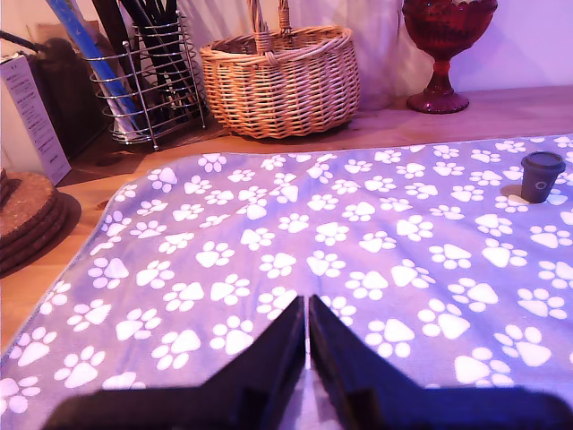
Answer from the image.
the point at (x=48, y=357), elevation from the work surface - 0 millimeters.
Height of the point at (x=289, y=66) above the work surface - 103 millimeters.
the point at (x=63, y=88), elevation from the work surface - 89 millimeters.
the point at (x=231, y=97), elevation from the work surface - 65 millimeters.
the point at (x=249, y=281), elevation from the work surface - 0 millimeters.
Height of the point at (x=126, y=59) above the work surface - 118 millimeters.
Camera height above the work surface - 230 millimeters.
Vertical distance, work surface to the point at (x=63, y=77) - 102 millimeters.
